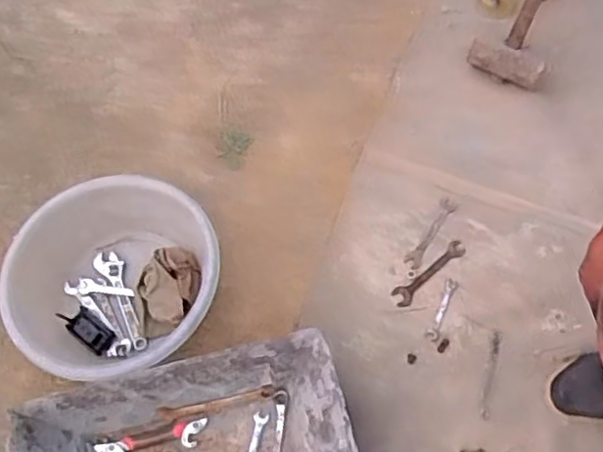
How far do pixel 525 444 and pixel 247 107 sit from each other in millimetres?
788

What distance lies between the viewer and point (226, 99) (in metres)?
1.304

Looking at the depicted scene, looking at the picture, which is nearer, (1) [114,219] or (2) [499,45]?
(1) [114,219]

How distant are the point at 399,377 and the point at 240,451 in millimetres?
276

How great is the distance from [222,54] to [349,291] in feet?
1.978

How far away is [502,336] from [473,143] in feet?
1.197

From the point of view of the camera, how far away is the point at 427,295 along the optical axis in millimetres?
1105

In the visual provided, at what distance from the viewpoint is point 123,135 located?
1.246m

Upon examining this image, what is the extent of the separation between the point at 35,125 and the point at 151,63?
0.871ft

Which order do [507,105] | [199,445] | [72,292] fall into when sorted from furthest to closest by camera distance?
[507,105] > [72,292] > [199,445]

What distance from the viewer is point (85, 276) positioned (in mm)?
1141

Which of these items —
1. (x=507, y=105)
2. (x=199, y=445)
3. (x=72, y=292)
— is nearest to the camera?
(x=199, y=445)

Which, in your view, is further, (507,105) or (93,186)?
(507,105)

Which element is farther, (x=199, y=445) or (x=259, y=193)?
(x=259, y=193)

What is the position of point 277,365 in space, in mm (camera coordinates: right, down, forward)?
(-37, 215, 1002)

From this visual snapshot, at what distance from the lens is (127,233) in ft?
3.825

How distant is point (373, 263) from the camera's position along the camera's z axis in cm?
113.5

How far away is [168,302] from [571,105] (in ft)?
2.690

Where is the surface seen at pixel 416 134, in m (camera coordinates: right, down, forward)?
(0.219, -0.175, 1.233)

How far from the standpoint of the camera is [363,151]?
122.8 cm

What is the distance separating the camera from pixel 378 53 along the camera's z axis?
1.347m

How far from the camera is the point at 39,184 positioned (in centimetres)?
122.9

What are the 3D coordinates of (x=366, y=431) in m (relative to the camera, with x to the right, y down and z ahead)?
(0.100, 0.316, 0.994)
